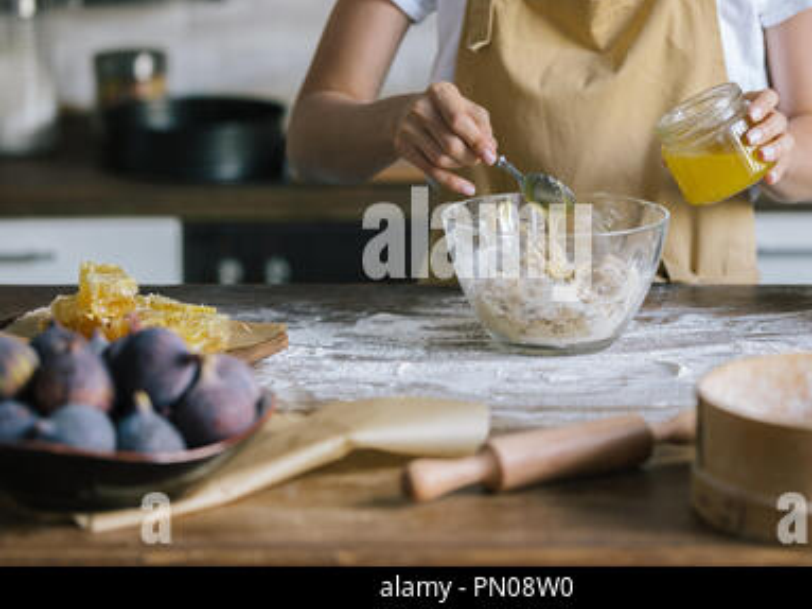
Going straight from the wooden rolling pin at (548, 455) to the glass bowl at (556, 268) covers thirty-two centimetres.
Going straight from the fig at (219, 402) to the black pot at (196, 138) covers one hundred forty-five centimetres.
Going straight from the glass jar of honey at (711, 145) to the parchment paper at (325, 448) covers fifty-seven centimetres.
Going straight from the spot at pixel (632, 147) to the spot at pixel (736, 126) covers twenty-three centimetres.
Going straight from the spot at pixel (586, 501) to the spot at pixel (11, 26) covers one hundred eighty-three centimetres.
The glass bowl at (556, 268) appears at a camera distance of one hundred seventy-three centimetres.
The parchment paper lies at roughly one hundred forty-four centimetres from the camera.
